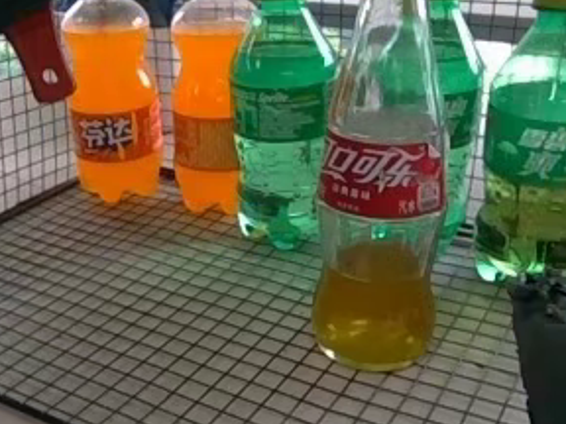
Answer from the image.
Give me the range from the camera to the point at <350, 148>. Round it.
32 centimeters
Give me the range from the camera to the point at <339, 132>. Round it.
32 centimeters
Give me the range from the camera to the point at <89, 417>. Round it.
31 centimeters
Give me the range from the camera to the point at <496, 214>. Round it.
39 centimeters
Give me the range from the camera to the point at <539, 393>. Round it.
10 centimeters
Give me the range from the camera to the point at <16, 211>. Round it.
49 centimeters
